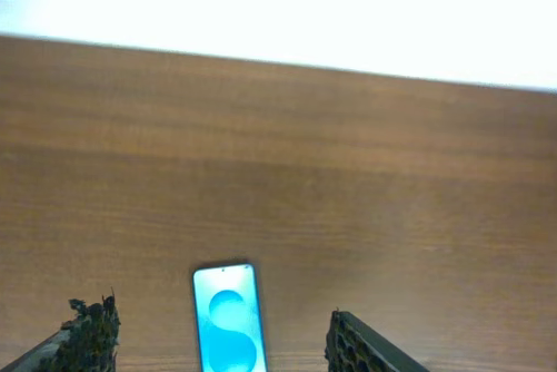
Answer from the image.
how much further does the gripper need to advance to be level with the phone seen at (229, 321)
Measure in centimetres. Answer: 24.6 cm ahead.
